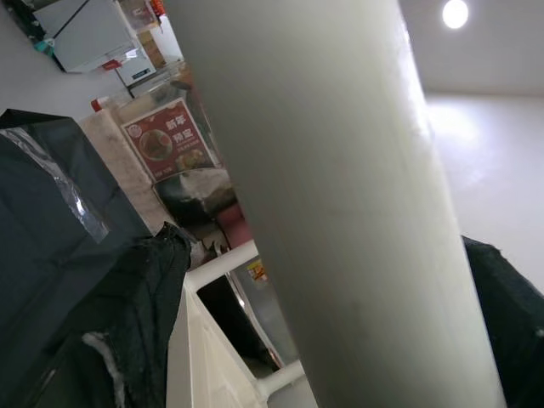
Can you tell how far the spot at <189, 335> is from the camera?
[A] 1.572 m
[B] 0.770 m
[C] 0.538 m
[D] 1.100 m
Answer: [C] 0.538 m
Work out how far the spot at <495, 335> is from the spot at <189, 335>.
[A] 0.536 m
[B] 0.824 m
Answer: [A] 0.536 m
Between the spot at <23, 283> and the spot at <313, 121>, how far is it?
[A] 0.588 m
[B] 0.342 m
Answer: [B] 0.342 m
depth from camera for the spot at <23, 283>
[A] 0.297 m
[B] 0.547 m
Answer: [A] 0.297 m
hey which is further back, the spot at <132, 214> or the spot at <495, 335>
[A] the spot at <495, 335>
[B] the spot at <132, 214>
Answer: [B] the spot at <132, 214>
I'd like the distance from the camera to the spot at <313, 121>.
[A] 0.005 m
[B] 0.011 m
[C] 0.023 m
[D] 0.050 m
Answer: [D] 0.050 m
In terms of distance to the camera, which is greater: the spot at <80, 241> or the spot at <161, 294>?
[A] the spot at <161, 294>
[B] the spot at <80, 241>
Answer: [B] the spot at <80, 241>
